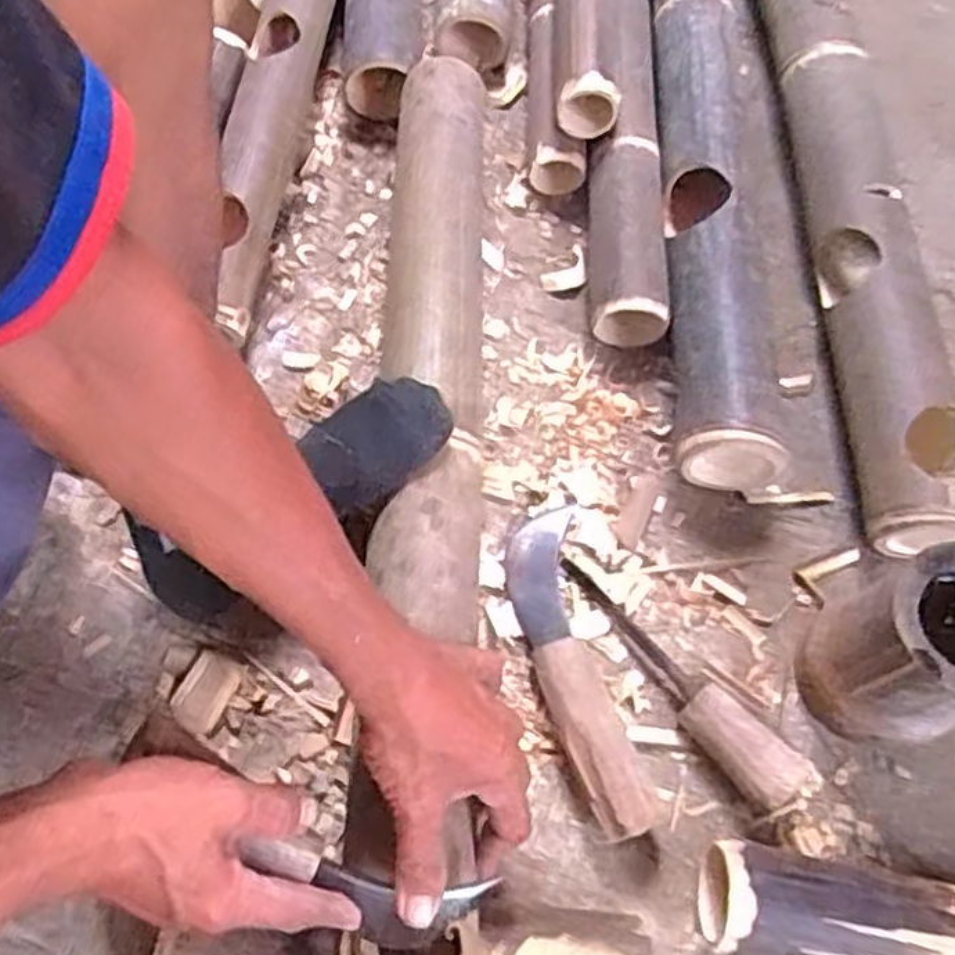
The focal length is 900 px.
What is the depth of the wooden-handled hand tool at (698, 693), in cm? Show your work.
Edges: (561, 566), (815, 792)
Actual size across the view ≈ 23.1 cm
Size in pixels = sqrt((815 - 561)^2 + (792 - 566)^2) = 340 px
Distance from the camera = focal length * actual size / size in pixels = 900 * 23.1 / 340 = 61.1 cm
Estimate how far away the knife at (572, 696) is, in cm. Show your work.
Edges: (529, 518), (624, 841)
Actual size across the view ≈ 23.2 cm
Size in pixels = sqrt((624 - 529)^2 + (841 - 518)^2) = 337 px
Distance from the camera = focal length * actual size / size in pixels = 900 * 23.2 / 337 = 62.0 cm
